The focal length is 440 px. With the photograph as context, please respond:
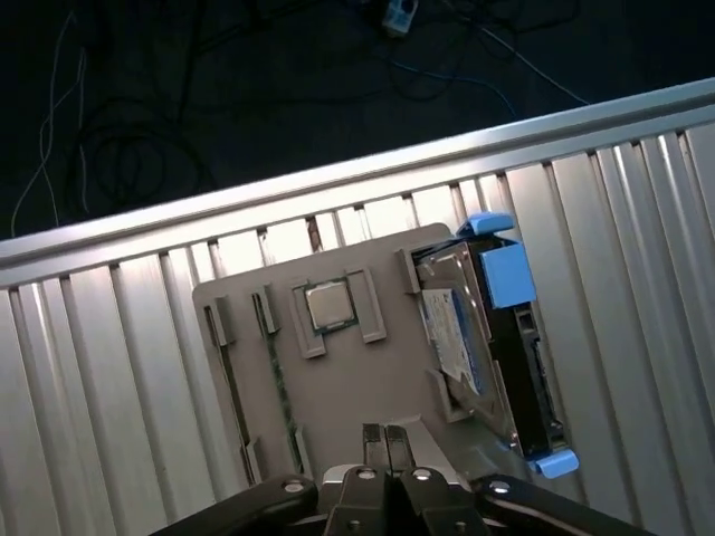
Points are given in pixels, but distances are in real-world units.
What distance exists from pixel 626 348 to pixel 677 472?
0.358 ft

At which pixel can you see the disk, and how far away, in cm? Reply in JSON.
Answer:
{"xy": [460, 326], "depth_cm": 23.6}

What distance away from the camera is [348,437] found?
13.35 inches

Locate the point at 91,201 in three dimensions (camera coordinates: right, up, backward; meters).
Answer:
(-0.711, 0.193, -1.169)

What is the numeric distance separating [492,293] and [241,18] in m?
1.253

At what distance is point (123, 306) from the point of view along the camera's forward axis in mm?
346

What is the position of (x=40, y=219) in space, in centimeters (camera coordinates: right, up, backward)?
(-84.4, 14.5, -116.4)

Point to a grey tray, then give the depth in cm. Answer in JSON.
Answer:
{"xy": [336, 381], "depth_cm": 34.1}

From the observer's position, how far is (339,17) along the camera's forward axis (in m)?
1.185

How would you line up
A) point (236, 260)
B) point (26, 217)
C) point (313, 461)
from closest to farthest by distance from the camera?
point (313, 461), point (236, 260), point (26, 217)

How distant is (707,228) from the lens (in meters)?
0.365

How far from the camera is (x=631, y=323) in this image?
0.359 metres

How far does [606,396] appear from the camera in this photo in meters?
0.356

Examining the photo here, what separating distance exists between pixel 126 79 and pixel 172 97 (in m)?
0.133

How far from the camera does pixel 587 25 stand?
1.221m

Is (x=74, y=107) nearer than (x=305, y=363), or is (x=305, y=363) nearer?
(x=305, y=363)

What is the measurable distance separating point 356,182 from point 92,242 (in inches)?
8.50

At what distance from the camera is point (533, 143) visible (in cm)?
36.6

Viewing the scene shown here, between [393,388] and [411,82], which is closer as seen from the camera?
[393,388]
